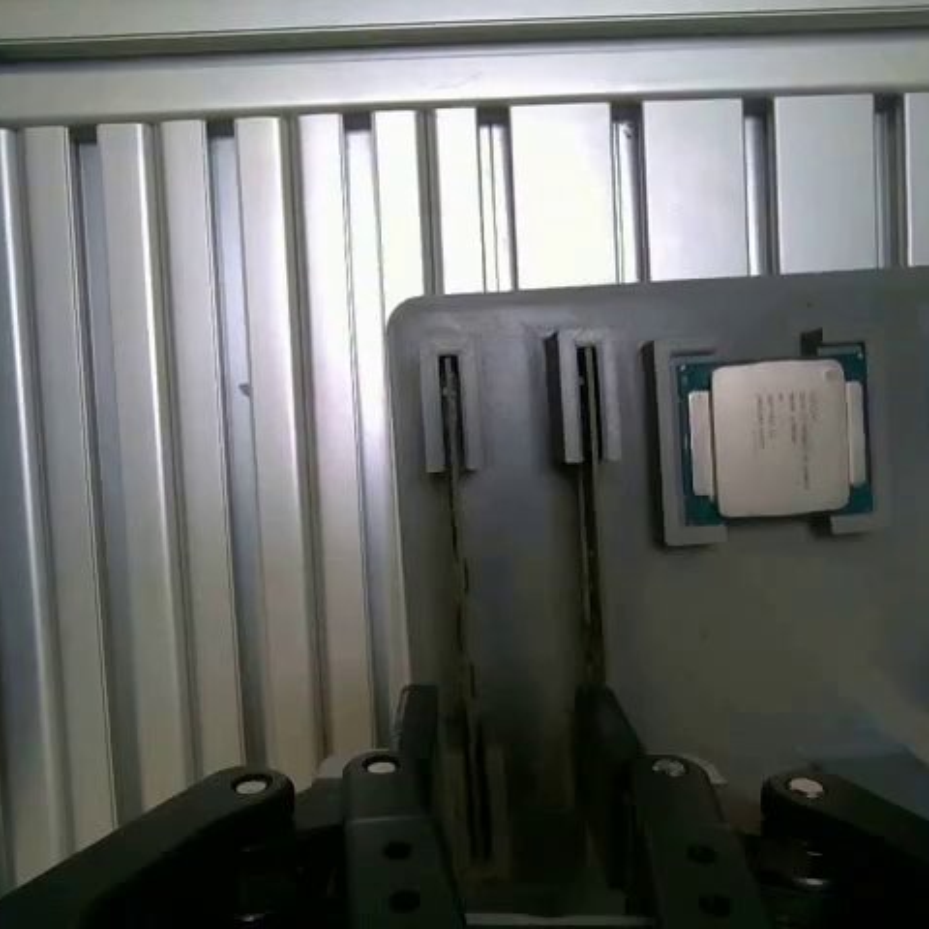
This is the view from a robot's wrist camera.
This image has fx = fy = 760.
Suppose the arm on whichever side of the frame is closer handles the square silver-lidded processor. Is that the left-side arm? no
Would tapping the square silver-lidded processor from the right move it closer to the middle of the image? yes
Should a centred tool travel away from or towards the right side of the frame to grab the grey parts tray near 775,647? towards
